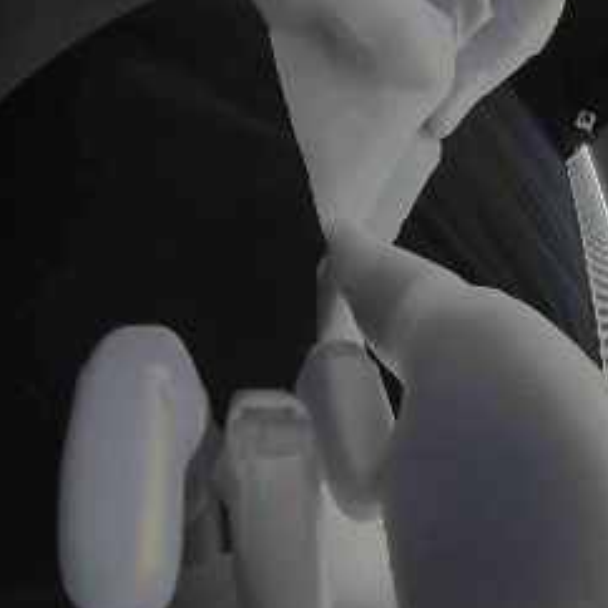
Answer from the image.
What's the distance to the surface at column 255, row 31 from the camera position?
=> 0.856 metres.
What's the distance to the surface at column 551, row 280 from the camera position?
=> 1.137 metres.
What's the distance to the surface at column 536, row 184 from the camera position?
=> 1.488 metres.
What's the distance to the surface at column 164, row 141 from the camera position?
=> 0.595 metres.
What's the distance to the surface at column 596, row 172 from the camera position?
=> 1.768 metres.
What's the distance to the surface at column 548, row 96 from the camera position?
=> 2.040 metres.
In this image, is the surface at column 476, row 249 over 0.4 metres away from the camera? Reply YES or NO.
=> YES.
